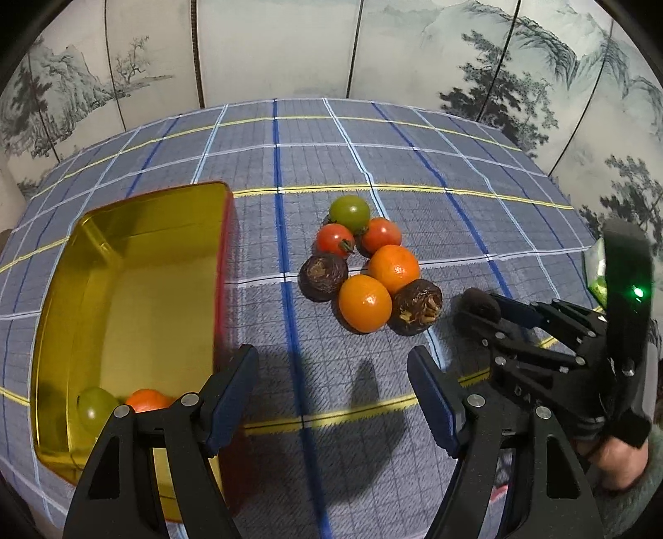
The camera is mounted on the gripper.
The actual distance between the surface at (x=518, y=249) and the surface at (x=422, y=436) is close to 24.9 cm.
From the camera's viewpoint, the farther of the surface at (x=325, y=498) and the surface at (x=457, y=103) is the surface at (x=457, y=103).
Looking at the surface at (x=422, y=436) and the surface at (x=503, y=247), the camera sits closer to the surface at (x=422, y=436).
From the lens, the surface at (x=204, y=348) is about 16.0 cm away.
Judging by eye, the surface at (x=518, y=249) is 25.3 cm from the camera.
